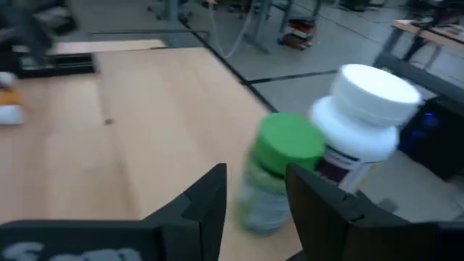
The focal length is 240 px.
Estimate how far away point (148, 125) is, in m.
0.274
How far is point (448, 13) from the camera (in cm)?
203.7
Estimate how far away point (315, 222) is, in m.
0.075
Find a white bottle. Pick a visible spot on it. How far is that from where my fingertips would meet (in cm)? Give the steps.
Where the fingertips would meet: pixel (256, 172), depth ≈ 10.9 cm
White bottle: pixel (373, 101), depth ≈ 13.5 cm
Forward = object depth - fingertip depth = 13.5 - 10.9 = 2.6 cm
Right of the fingertips ≈ 7.0 cm
Down from the fingertips ≈ -3.6 cm
Distance = √(forward² + right² + down²) = √(2.6² + 7.0² + (-3.6)²) = 8.3 cm
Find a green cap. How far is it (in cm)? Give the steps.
Pixel: (288, 143)
Opposite edges: (257, 134), (322, 155)
Apparent span = √((322 - 257)² + (155 - 134)²) = 68 px
True span ≈ 4.2 cm
Depth = focal length · true span / apparent span = 240 · 4.2 / 68 = 14.8 cm
